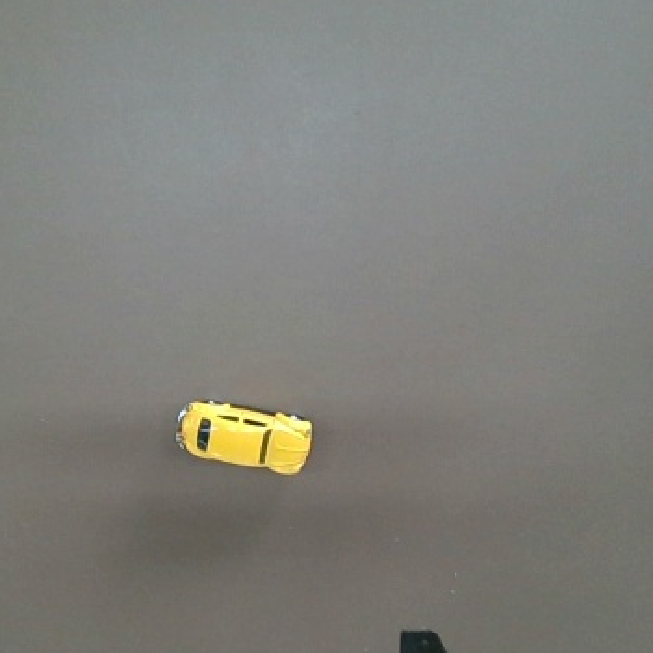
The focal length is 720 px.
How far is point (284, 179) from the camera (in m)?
0.569
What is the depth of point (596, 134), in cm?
55.5
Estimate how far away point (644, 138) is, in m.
0.554
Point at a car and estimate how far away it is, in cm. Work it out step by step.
Position in the image: (245, 440)
Opposite edges: (179, 423), (310, 449)
Size in pixels = sqrt((310 - 179)^2 + (449 - 423)^2) = 134 px
True size: about 10.8 cm
Distance = focal length * true size / size in pixels = 720 * 10.8 / 134 = 58.0 cm
